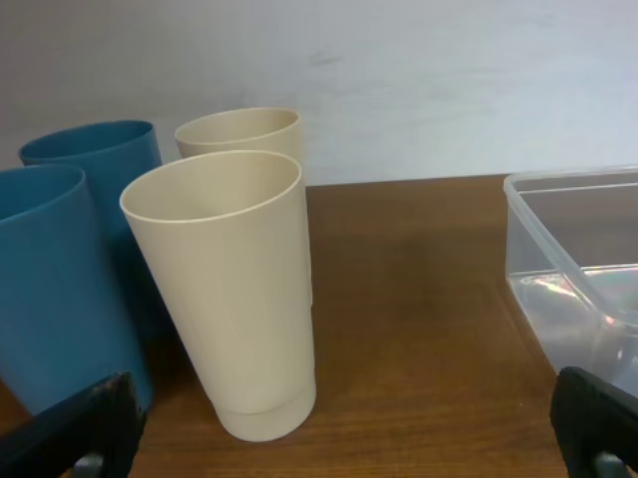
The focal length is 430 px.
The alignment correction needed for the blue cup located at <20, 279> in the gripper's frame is 0.162 m to the left and 0.038 m down.
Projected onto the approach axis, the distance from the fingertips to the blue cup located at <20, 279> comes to 0.109 m.
